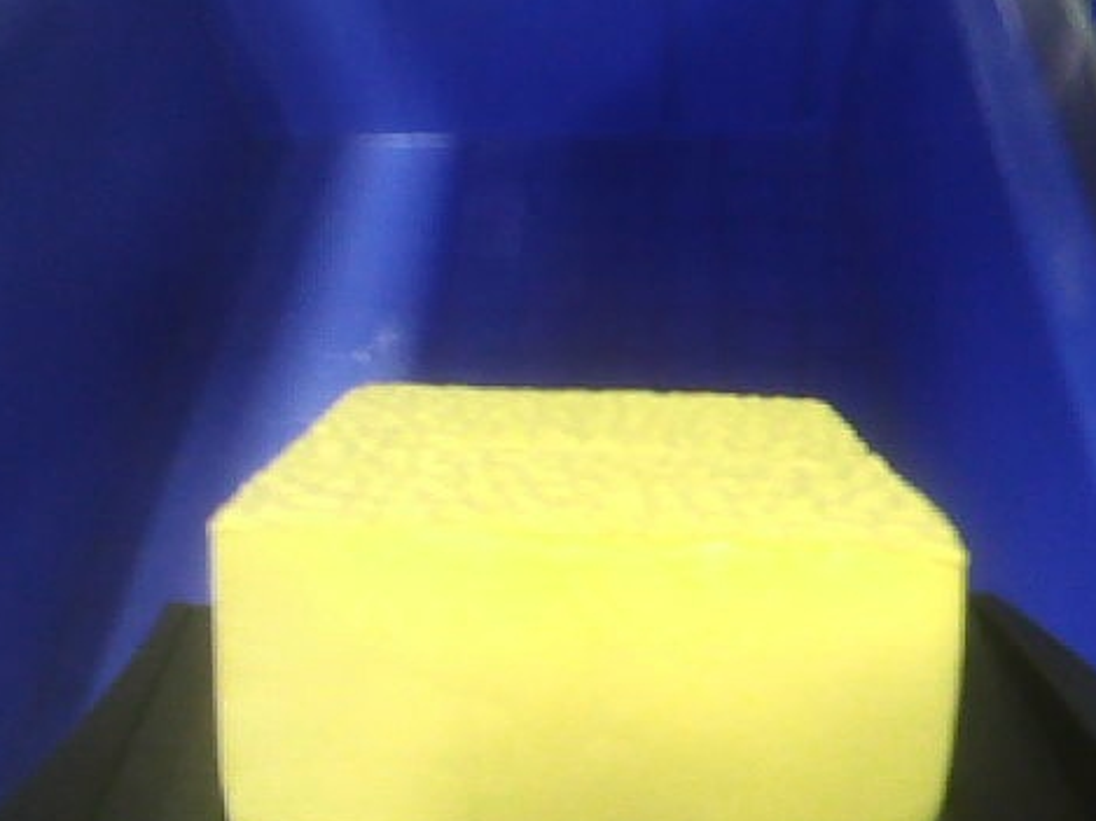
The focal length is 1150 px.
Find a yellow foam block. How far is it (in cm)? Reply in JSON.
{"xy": [590, 684], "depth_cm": 7.8}
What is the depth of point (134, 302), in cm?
47.7
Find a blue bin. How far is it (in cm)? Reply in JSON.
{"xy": [604, 239], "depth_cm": 56.4}
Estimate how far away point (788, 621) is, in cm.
7.8
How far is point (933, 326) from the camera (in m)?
0.412
